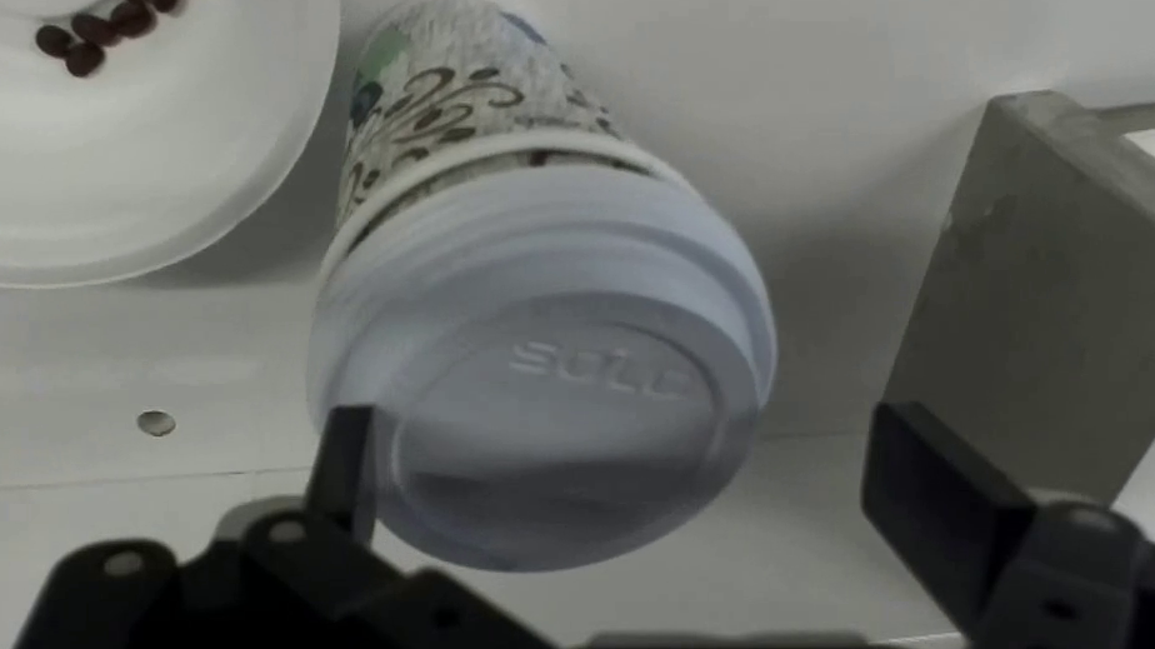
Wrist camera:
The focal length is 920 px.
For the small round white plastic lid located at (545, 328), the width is 8 cm.
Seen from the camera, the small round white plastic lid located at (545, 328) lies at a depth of 15 cm.
